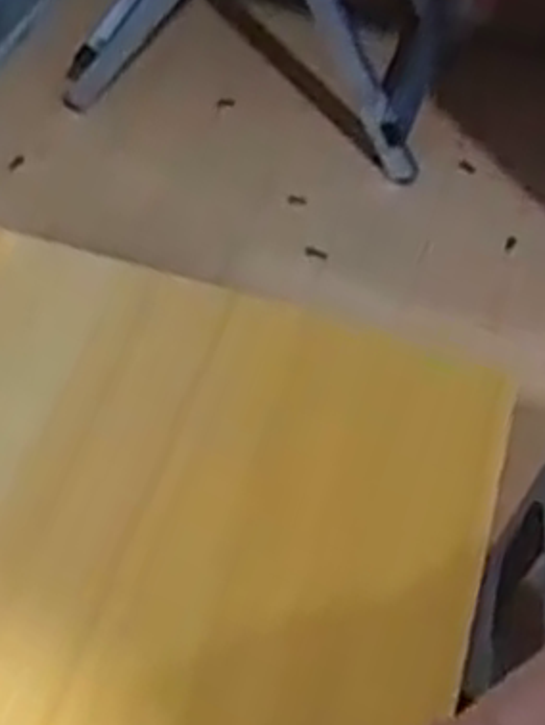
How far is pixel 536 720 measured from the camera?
31.8 cm

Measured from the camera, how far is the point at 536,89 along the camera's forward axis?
61.34 inches

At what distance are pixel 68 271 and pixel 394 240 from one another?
0.867 meters

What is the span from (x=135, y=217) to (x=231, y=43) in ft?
0.927

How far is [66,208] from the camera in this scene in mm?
1324

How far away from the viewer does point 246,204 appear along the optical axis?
1.358m

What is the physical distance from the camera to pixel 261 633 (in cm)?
42.7

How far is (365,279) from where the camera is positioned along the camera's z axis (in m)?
1.325

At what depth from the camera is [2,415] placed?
1.567 ft

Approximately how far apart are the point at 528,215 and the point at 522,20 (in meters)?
0.309

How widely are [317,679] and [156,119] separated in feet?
3.518

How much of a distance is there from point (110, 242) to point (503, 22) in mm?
547

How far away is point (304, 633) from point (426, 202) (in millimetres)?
980

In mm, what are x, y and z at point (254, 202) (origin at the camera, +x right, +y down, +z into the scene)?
(-19, -165, 1359)

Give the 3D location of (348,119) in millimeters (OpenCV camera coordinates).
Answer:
(83, -265, 1443)

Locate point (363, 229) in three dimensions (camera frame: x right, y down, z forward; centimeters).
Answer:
(9.2, -13.6, 135.3)

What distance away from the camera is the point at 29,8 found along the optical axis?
1.440 meters

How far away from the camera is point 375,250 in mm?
1337
